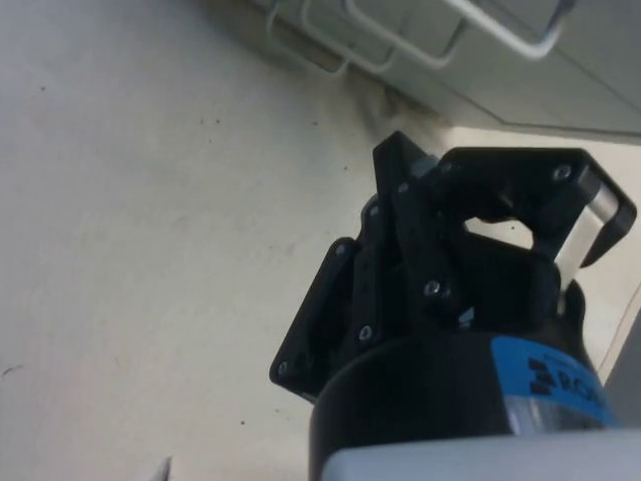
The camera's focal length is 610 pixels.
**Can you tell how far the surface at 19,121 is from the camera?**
about 45.9 cm

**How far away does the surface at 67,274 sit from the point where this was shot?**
about 49.1 cm

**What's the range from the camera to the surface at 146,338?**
about 52.1 cm

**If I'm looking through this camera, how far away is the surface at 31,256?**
about 48.0 cm

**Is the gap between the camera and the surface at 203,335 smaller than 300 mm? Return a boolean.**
false

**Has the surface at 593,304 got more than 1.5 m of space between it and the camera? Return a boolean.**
false

